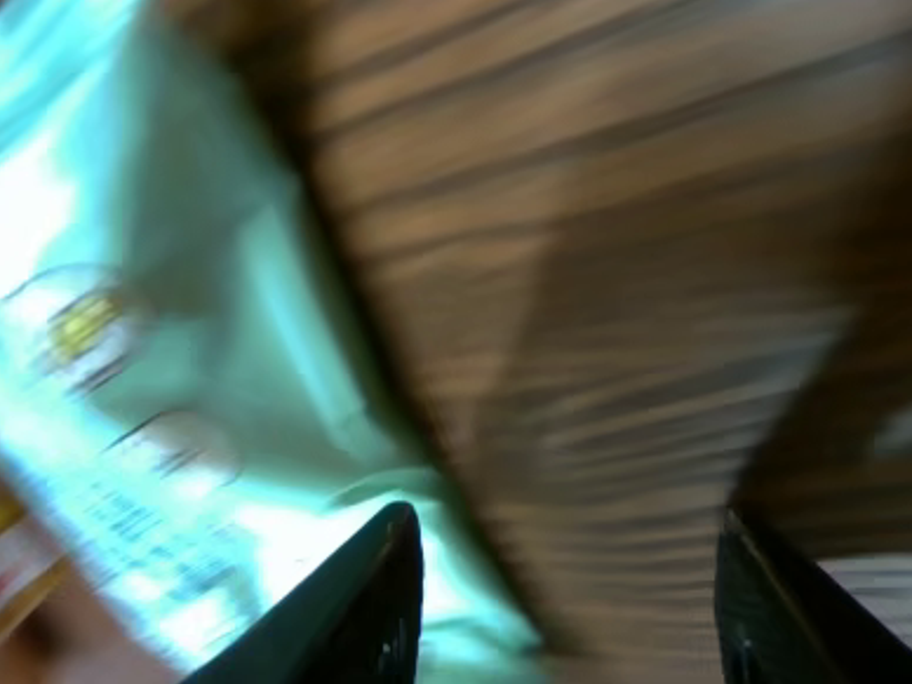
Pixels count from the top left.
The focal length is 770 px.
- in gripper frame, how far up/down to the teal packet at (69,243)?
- 3.6 cm up
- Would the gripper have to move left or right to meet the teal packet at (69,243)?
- left
